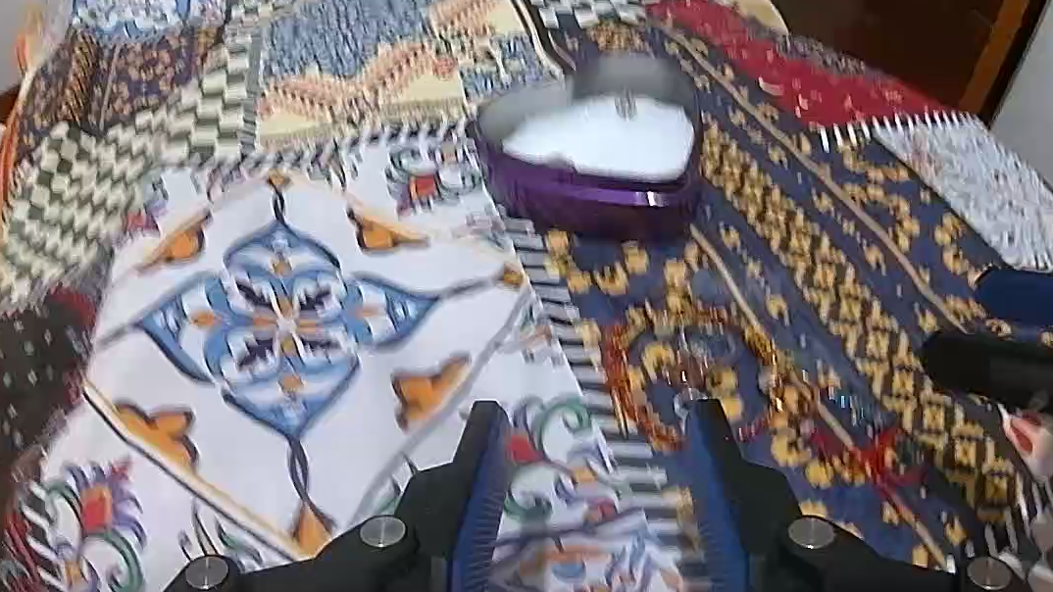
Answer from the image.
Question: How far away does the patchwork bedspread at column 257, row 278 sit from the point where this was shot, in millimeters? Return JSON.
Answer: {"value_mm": 206}

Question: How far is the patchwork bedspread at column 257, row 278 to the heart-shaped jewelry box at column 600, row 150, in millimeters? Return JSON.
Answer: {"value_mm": 152}

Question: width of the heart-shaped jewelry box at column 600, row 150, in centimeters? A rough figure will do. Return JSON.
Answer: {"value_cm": 9}

